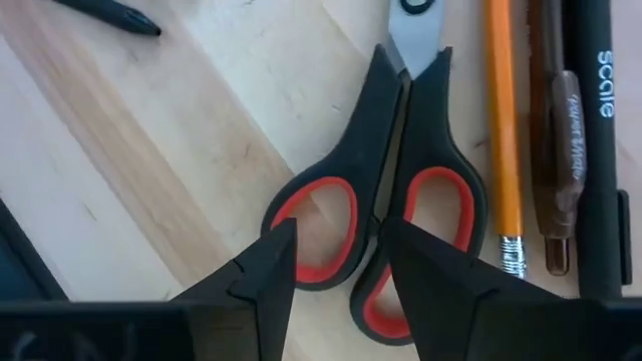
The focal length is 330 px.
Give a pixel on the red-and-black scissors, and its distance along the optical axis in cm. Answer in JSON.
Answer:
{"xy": [363, 150], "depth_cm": 10.0}

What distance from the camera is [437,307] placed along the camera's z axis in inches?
2.90

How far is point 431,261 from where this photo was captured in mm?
76

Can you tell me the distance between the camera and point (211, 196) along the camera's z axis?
0.119 meters

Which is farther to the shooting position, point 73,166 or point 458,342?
point 73,166

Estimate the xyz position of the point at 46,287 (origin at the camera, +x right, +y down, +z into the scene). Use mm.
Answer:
(-122, 48, 145)

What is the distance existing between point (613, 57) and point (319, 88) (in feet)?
0.261

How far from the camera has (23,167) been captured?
0.455ft

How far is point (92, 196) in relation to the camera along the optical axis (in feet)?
0.434

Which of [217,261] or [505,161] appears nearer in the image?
[505,161]

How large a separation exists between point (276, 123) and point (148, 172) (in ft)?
0.181

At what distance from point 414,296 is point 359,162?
0.041 metres

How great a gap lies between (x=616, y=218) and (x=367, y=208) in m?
0.066

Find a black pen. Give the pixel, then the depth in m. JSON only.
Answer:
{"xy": [597, 119], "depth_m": 0.084}

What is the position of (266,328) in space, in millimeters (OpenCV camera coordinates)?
(-10, 29, 63)

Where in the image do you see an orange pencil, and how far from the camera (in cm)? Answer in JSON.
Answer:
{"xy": [502, 119], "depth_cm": 9.1}

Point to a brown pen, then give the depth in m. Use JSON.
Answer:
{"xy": [557, 130], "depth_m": 0.085}

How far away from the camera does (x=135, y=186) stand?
0.127 metres

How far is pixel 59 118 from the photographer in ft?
0.428

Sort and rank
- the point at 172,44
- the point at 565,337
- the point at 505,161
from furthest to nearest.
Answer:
the point at 172,44
the point at 505,161
the point at 565,337

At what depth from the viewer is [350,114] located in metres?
0.103
